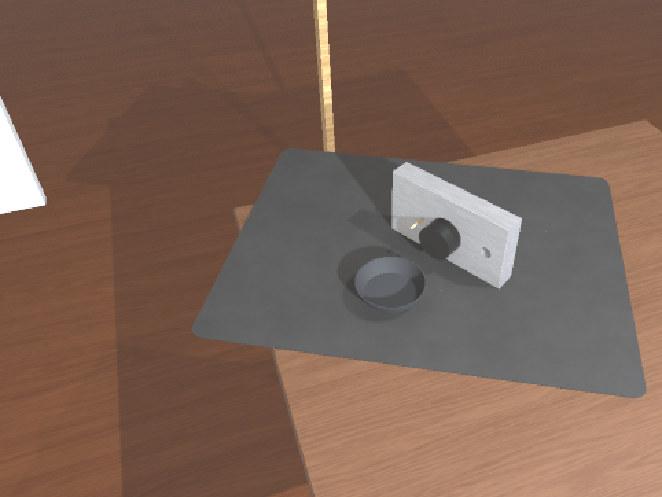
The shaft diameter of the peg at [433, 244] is 53 mm.
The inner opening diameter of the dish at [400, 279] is 94 mm.
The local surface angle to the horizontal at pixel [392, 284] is 0 degrees.
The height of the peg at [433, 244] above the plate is 28 mm.
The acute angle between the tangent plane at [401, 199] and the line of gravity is 0 degrees.
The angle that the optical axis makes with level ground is 43 degrees.
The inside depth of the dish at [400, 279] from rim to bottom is 21 mm.
